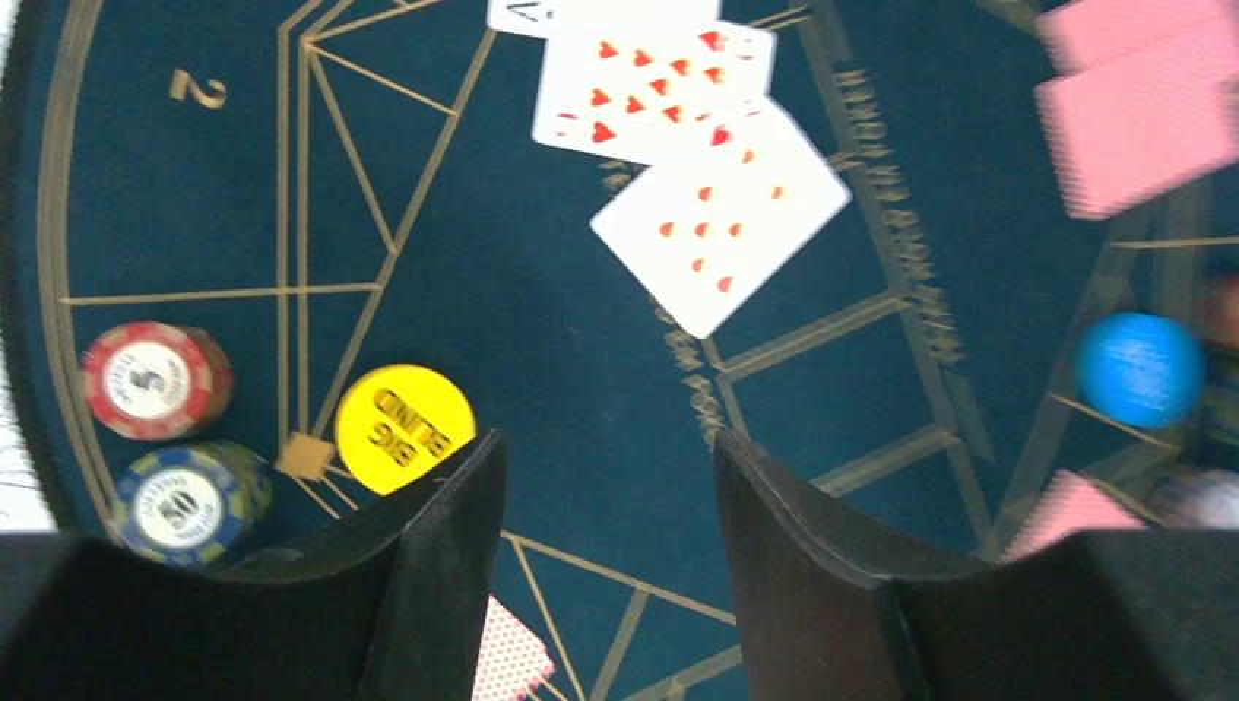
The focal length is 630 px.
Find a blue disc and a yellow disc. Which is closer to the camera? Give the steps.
Blue disc: pixel (1141, 354), depth ≈ 27.5 cm
Yellow disc: pixel (406, 424), depth ≈ 23.8 cm
Comparison: 23.8 < 27.5
Closer to the camera: yellow disc
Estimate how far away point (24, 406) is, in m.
0.226
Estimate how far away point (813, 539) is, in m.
0.081
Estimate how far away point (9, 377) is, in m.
0.226
